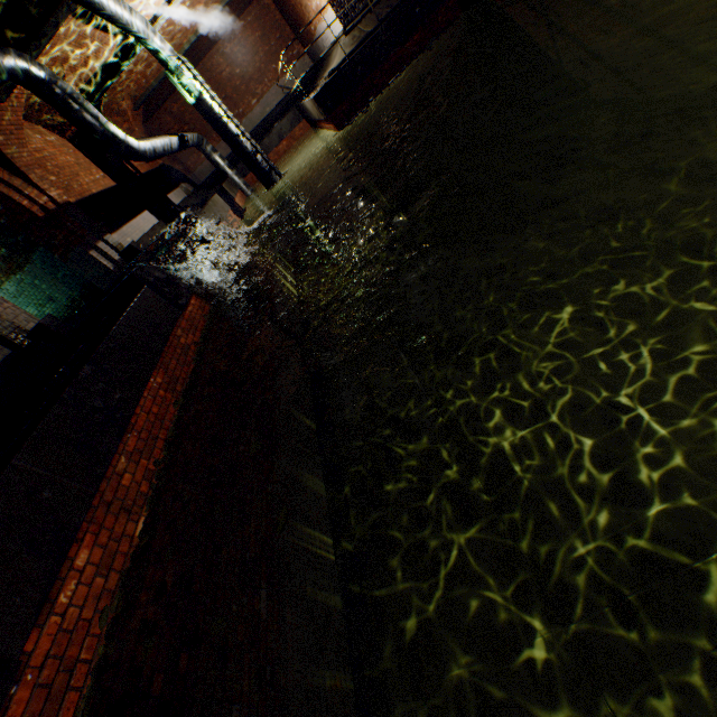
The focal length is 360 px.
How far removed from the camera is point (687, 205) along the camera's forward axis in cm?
636

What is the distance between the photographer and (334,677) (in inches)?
164

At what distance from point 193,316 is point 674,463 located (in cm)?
773

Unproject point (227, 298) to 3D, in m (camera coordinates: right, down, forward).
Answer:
(-3.27, -1.50, 8.98)

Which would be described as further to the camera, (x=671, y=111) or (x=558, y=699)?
(x=671, y=111)

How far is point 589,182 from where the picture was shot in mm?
8359

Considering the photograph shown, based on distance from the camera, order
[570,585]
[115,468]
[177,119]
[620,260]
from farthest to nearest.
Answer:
[177,119]
[620,260]
[570,585]
[115,468]

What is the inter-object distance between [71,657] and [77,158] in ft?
47.2

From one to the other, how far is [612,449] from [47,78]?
1238cm

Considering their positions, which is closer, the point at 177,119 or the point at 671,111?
the point at 671,111

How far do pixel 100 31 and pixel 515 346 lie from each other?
13991 millimetres

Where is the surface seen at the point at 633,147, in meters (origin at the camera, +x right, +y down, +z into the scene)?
(5.93, -4.55, 7.73)

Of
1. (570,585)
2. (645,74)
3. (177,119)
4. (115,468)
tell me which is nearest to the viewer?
(115,468)

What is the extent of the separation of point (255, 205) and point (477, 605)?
62.3ft

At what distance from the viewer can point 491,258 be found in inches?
377

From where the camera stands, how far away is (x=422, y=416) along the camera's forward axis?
7309mm

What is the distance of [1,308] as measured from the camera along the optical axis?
20.1 feet

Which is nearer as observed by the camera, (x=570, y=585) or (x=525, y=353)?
(x=570, y=585)

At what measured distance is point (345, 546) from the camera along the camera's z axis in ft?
18.6

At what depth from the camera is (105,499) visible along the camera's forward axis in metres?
3.37

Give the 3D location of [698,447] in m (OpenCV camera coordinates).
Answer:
(4.28, 1.12, 4.51)

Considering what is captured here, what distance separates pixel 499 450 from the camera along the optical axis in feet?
19.7

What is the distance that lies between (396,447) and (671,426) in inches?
166
